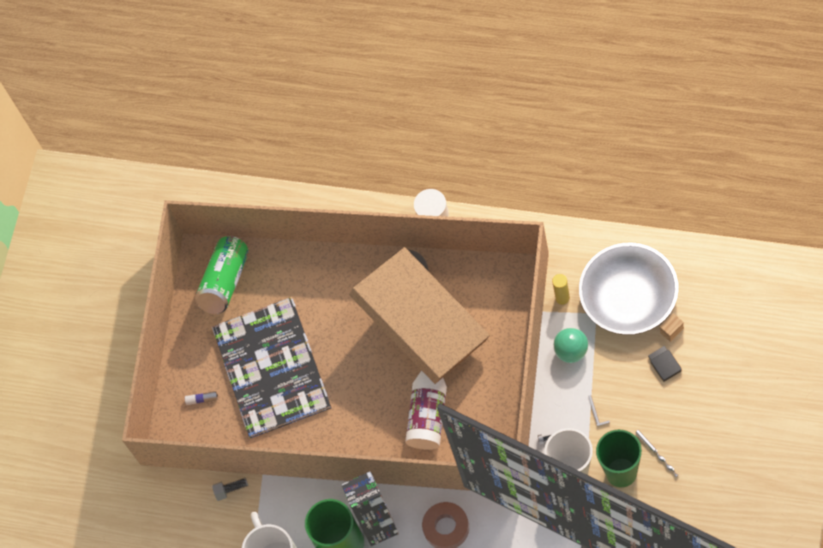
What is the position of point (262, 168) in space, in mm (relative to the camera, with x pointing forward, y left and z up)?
(4672, 311, 222)

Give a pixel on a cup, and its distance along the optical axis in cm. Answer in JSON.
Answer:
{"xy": [570, 449], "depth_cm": 336.5}

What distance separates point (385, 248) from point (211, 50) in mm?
1371

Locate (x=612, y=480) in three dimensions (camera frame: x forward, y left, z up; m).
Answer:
(3.330, -0.300, -0.309)

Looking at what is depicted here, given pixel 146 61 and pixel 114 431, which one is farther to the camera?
pixel 146 61

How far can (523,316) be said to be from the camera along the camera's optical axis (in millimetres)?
3486

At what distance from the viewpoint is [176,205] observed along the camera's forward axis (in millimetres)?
3513

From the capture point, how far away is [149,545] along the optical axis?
11.223 feet

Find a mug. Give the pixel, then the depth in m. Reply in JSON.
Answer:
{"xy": [267, 536], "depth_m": 3.357}

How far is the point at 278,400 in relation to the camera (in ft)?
11.386

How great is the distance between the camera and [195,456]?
339.5 centimetres

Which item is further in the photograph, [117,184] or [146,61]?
[146,61]

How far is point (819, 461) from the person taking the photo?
3.339 meters

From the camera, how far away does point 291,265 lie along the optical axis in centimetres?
357.1

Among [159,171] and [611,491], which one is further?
[159,171]

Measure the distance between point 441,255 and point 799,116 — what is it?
1.295 meters

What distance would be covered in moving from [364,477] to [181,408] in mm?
421

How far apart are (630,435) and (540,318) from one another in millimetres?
272

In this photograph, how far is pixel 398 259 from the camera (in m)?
3.443
